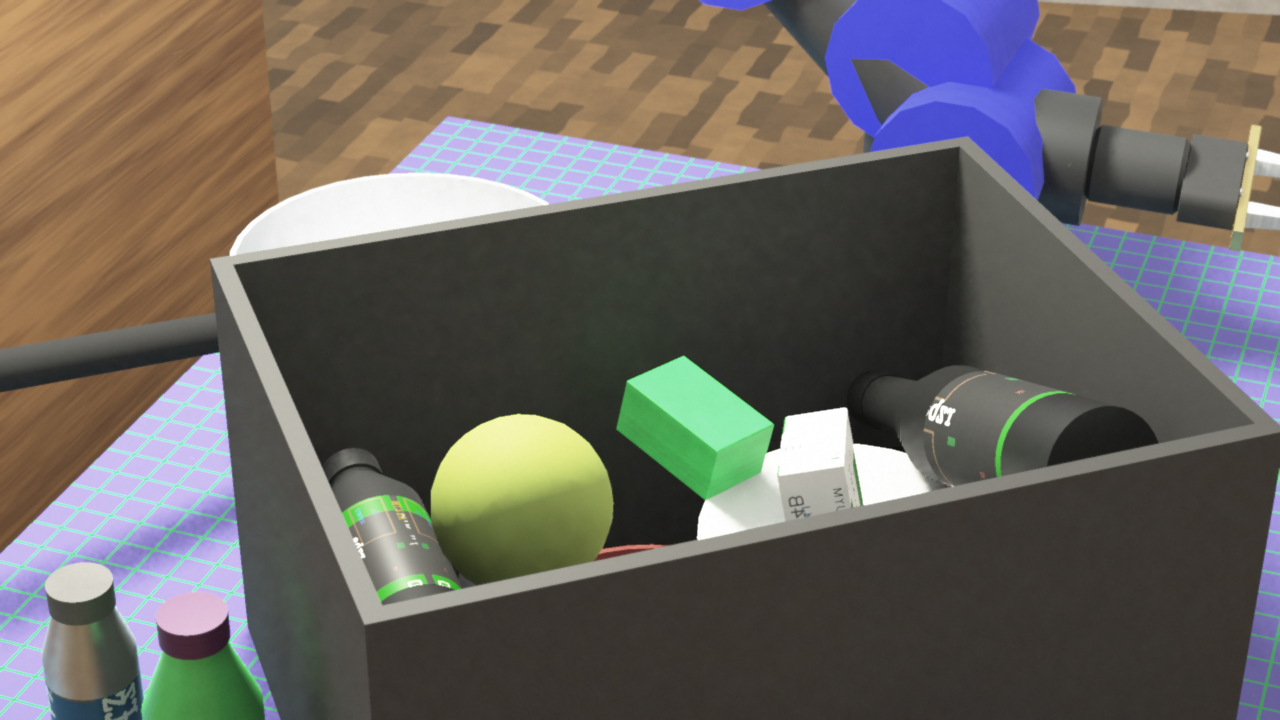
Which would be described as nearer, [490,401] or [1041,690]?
[1041,690]

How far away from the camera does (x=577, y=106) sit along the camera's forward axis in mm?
3735

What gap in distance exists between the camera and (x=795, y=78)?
3828mm

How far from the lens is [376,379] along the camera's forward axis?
118.6 cm

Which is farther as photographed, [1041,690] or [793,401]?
[793,401]

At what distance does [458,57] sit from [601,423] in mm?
2711

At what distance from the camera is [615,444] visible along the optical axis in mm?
1258

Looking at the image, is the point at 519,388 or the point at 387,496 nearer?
the point at 387,496

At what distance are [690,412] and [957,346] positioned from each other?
0.198 m

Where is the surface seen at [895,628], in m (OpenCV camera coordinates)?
(0.106, 0.111, 0.986)

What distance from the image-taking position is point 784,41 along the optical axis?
12.968ft

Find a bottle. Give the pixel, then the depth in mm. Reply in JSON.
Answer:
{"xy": [990, 423], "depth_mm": 1098}

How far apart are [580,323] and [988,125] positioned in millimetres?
301

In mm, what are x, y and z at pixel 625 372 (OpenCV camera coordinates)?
(-8, 6, 1237)

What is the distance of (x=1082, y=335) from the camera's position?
114.6 cm

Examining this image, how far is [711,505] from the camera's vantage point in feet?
3.776

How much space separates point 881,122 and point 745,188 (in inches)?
9.61

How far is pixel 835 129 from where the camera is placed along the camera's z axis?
144.41 inches
